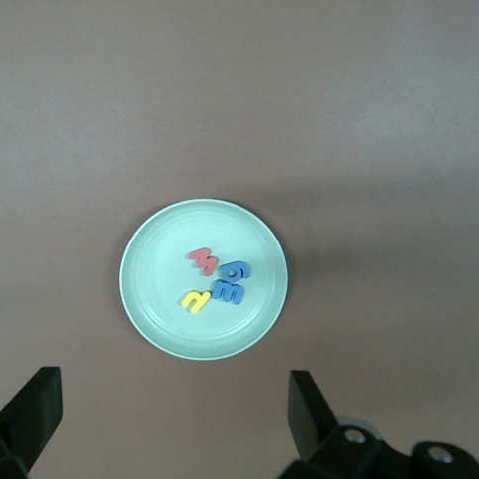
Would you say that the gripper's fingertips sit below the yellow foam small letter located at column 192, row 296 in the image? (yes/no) Yes.
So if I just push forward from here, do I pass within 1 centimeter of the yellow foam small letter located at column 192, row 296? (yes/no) No.
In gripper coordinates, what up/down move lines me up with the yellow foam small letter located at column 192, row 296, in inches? Down by 1.2 inches.
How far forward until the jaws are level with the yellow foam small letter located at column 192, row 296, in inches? 12.3 inches.
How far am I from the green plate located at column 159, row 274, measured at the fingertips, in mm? 316 millimeters.
